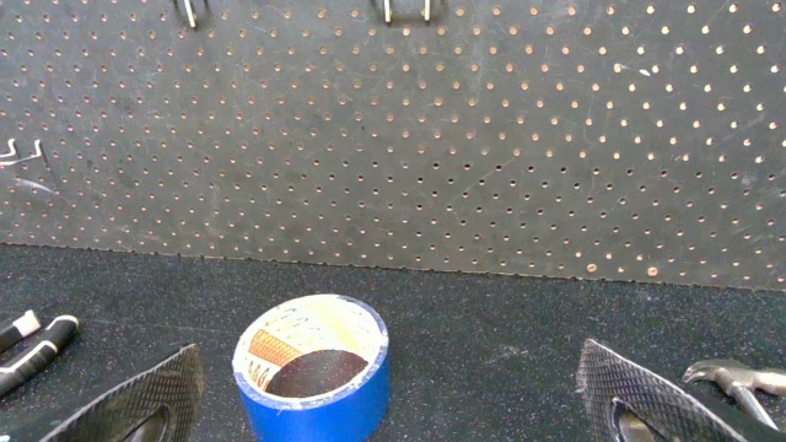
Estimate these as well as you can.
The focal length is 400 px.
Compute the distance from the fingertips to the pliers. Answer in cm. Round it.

approx. 36 cm

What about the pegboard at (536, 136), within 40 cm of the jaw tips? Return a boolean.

true

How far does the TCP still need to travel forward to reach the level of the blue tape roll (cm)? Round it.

approx. 7 cm

